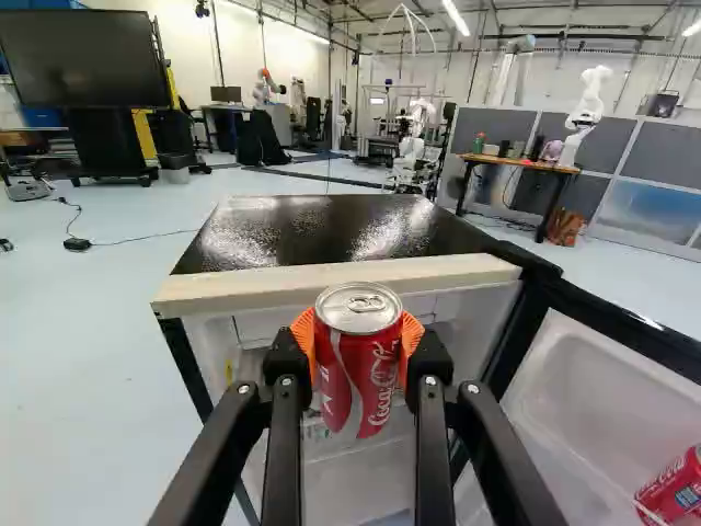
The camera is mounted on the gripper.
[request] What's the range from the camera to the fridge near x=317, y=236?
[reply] 41 cm from the camera.
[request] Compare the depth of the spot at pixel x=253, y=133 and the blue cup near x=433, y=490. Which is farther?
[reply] The camera can't see the blue cup from here.
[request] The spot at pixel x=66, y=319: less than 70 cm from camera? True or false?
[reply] false
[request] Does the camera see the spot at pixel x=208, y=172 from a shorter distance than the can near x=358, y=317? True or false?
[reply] false
